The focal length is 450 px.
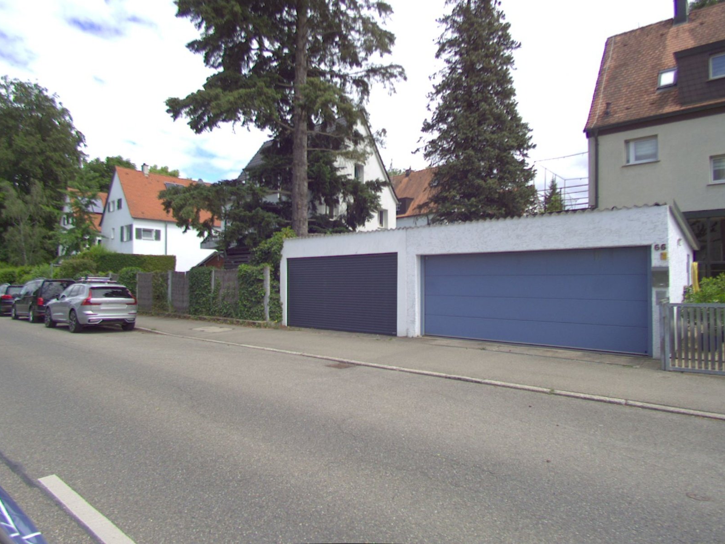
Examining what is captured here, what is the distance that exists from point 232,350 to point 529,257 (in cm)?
780

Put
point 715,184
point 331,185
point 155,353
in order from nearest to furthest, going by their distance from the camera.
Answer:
point 155,353, point 715,184, point 331,185

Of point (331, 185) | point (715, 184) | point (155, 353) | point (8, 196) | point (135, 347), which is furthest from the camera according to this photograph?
point (8, 196)

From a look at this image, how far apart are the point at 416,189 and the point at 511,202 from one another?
23.6 metres

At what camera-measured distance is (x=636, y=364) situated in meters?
8.80

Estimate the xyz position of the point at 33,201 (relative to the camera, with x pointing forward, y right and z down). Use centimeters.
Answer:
(4904, -3624, -749)

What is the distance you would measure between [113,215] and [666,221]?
42935 millimetres

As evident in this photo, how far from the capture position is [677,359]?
7.76m

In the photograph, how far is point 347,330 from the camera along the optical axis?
14.0 metres

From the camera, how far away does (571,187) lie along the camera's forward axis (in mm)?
16879

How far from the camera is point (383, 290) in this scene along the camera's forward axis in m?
13.1

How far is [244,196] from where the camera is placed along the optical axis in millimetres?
19315

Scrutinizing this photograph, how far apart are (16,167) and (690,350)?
6408 cm

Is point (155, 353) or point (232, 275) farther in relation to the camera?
point (232, 275)

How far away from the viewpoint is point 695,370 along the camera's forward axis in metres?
7.56

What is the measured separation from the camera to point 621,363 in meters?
8.99

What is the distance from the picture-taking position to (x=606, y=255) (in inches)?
382

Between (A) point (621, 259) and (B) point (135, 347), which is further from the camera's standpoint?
(B) point (135, 347)

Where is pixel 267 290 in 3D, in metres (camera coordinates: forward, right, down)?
(15.58, -3.31, 0.63)

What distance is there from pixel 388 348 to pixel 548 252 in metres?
4.33

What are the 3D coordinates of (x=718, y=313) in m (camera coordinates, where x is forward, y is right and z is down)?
(7.43, 5.75, 0.66)

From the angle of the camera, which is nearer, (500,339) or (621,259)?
(621,259)

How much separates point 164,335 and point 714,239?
17.6m
